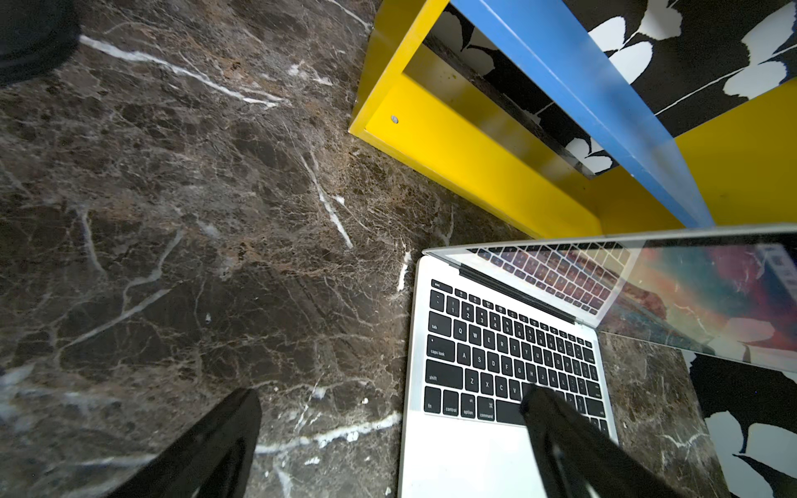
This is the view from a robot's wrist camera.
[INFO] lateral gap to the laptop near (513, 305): 13.4 cm to the right
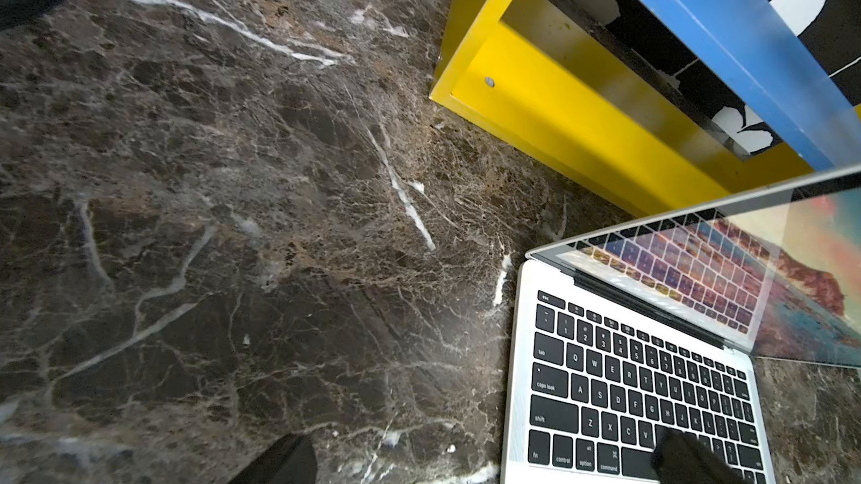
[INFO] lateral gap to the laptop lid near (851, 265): 18.5 cm to the right
